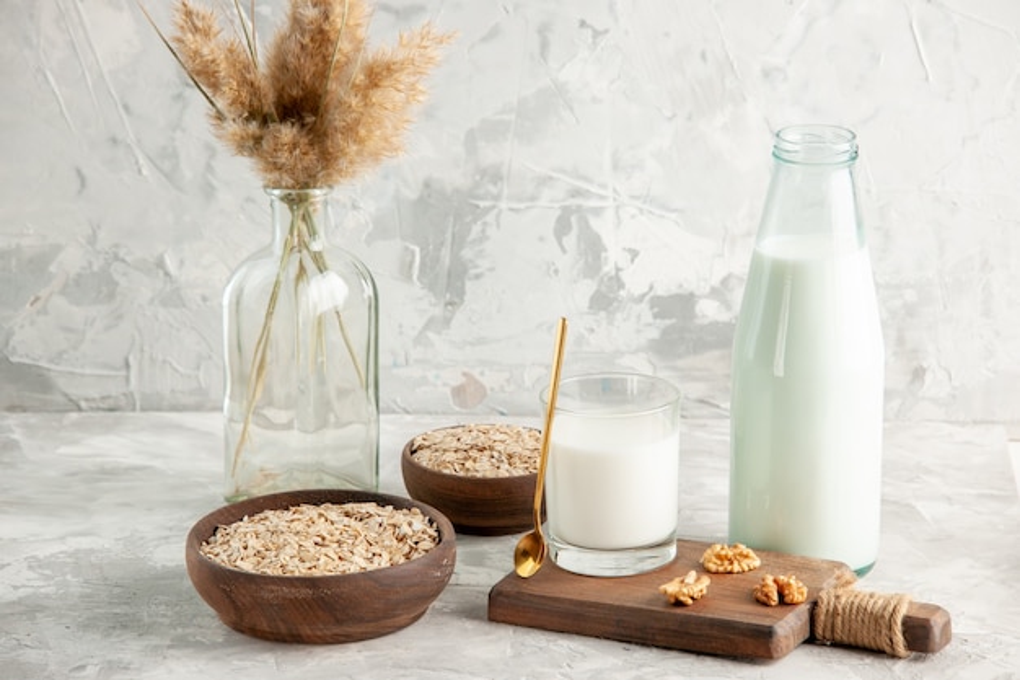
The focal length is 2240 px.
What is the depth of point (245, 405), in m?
1.30
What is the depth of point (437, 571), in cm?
111.8
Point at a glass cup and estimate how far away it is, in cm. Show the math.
Pixel: (613, 473)
Edge pixels: (608, 574), (618, 374)
Apparent span = √((618 - 608)² + (574 - 374)²) = 200 px
Physical span ≈ 10.4 cm
Distance from the camera = focal length × physical span / apparent span = 2240 × 10.4 / 200 = 116.5 cm
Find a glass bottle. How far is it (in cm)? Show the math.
Pixel: (808, 364)
Edge pixels: (805, 553), (812, 126)
Apparent span = √((812 - 805)² + (553 - 126)²) = 427 px
Physical span ≈ 22.3 cm
Distance from the camera = focal length × physical span / apparent span = 2240 × 22.3 / 427 = 117.0 cm
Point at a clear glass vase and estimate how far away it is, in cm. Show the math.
Pixel: (302, 359)
Edge pixels: (298, 486), (302, 189)
Apparent span = √((302 - 298)² + (486 - 189)²) = 297 px
Physical span ≈ 17.2 cm
Distance from the camera = focal length × physical span / apparent span = 2240 × 17.2 / 297 = 129.7 cm
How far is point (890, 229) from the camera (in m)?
1.47
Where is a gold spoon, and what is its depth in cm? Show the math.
Pixel: (536, 538)
Edge pixels: (523, 578), (562, 320)
Apparent span = √((562 - 523)² + (578 - 320)²) = 261 px
Physical span ≈ 13.6 cm
Distance from the camera = focal length × physical span / apparent span = 2240 × 13.6 / 261 = 116.7 cm
